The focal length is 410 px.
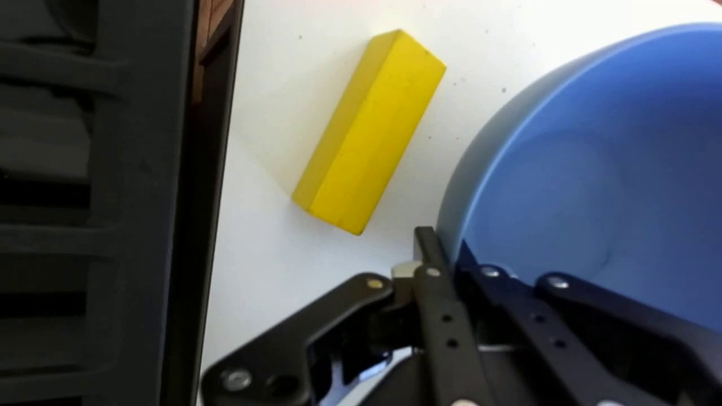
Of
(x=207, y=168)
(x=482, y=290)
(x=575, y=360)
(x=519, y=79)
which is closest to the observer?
(x=575, y=360)

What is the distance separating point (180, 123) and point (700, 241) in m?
0.229

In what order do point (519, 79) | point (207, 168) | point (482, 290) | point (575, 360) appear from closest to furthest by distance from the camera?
1. point (575, 360)
2. point (482, 290)
3. point (207, 168)
4. point (519, 79)

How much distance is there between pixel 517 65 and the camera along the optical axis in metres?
0.215

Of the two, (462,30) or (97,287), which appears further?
(462,30)

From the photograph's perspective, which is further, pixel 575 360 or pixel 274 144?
pixel 274 144

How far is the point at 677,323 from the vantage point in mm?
102

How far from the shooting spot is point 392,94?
167 millimetres

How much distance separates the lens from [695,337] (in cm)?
9.7

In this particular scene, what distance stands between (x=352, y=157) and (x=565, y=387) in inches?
4.51

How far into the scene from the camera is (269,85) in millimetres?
172

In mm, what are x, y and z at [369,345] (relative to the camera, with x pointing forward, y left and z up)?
(124, -2, -42)

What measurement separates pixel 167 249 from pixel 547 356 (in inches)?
4.75

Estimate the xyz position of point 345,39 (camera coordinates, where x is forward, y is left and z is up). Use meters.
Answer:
(0.178, 0.008, 0.071)

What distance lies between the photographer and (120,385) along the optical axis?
150mm

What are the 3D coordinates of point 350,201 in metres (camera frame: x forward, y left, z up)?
(0.173, 0.006, 0.002)

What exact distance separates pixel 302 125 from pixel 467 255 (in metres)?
0.090

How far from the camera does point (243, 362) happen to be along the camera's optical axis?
0.294 ft

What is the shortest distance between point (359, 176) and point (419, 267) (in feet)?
0.178

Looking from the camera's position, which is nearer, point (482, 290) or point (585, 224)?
point (482, 290)

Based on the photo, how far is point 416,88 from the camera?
0.559ft

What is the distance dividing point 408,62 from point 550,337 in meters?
0.116

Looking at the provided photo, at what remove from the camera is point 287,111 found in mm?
177
